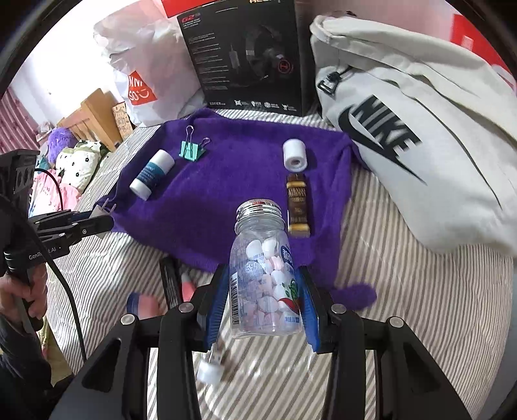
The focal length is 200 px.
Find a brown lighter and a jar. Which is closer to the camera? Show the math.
Brown lighter: at (299, 228), depth ≈ 19.9 cm
Jar: at (262, 283), depth ≈ 9.8 cm
Comparison: 9.8 < 19.9
Closer to the camera: jar
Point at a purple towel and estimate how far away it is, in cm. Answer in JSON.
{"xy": [187, 217], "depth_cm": 23.9}
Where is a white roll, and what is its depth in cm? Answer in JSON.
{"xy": [295, 158], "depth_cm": 22.9}
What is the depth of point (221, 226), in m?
0.225
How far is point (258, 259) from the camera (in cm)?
10.4
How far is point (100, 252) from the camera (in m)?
0.243
